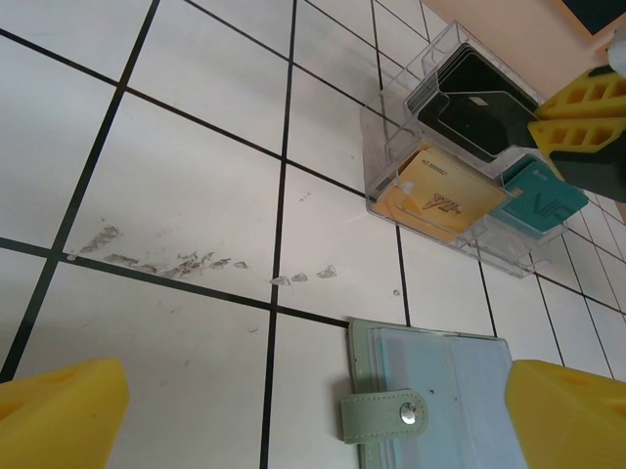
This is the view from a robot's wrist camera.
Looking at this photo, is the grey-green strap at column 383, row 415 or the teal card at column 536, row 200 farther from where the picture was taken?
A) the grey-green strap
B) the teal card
B
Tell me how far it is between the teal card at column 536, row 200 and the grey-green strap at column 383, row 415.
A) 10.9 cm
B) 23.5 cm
B
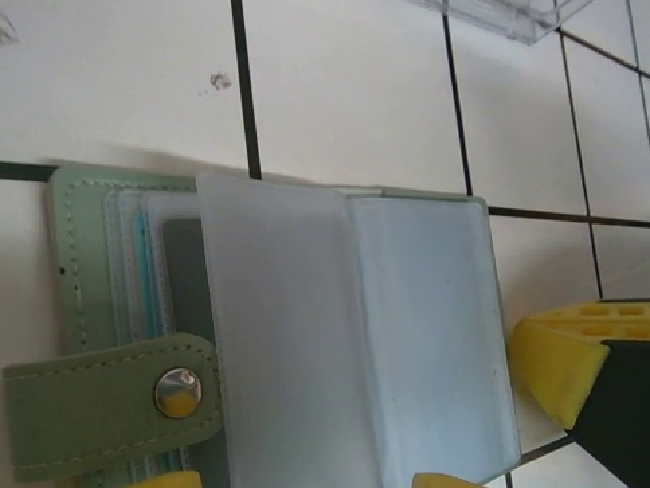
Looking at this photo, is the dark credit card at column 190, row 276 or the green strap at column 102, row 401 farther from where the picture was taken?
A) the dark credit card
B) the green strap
A
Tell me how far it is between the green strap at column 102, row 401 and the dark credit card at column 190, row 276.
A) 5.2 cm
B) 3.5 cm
B
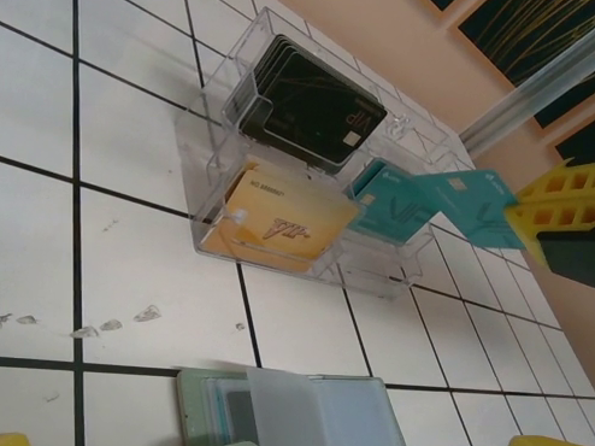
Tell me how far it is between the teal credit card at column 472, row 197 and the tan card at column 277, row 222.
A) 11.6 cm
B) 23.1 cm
A
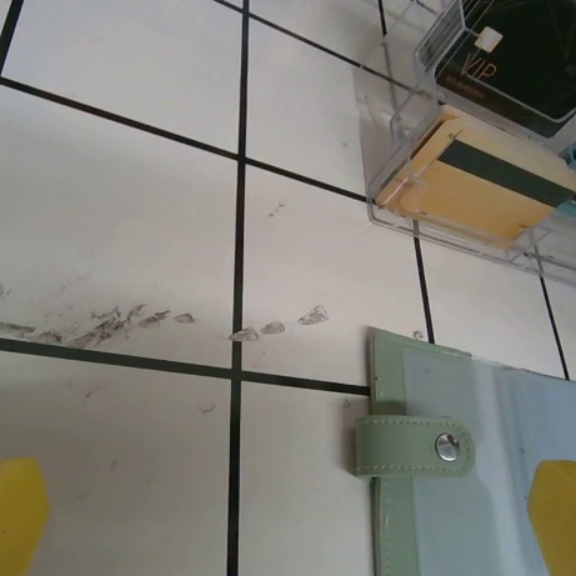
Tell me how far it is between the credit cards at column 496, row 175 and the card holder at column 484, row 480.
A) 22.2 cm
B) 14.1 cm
B
